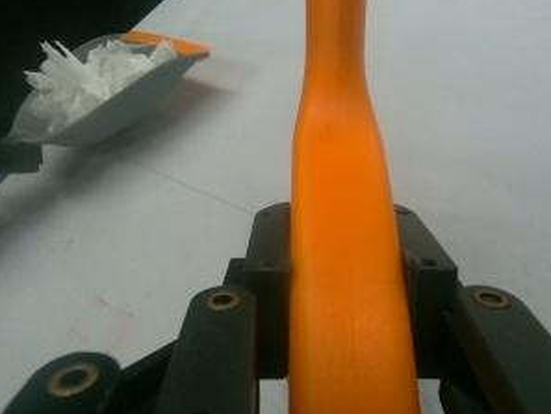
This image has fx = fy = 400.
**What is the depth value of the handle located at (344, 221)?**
8.5 centimeters

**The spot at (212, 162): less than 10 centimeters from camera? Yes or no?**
no

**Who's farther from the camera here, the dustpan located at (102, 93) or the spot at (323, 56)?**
the dustpan located at (102, 93)

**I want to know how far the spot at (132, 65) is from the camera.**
32.7 centimeters

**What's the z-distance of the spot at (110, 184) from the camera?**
33.4 centimeters

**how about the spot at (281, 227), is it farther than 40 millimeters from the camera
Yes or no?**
yes

